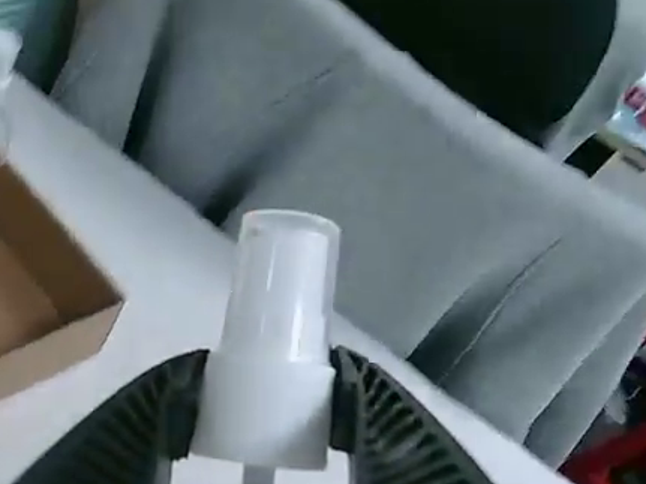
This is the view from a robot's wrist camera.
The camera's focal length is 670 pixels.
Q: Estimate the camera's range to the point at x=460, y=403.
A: about 22.6 inches
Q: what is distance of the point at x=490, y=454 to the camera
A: about 19.9 inches
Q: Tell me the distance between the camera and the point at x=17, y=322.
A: about 15.2 inches
